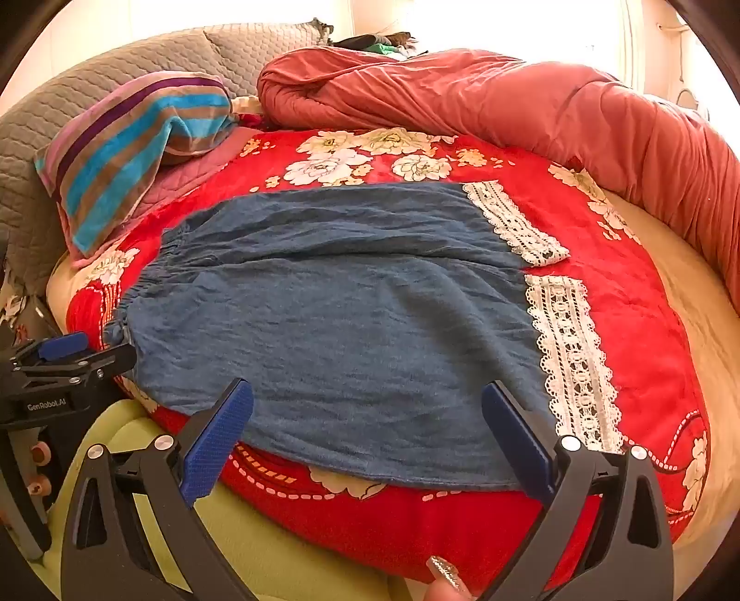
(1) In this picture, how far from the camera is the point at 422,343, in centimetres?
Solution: It's 20.5 centimetres away.
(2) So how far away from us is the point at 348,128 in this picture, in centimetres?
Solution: 66.3 centimetres or so.
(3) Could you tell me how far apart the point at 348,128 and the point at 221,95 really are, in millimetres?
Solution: That's roughly 404 millimetres.
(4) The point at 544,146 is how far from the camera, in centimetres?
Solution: 45.7 centimetres from the camera.
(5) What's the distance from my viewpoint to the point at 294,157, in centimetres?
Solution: The depth is 53.5 centimetres.
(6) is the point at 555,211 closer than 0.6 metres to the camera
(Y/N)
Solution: Y.
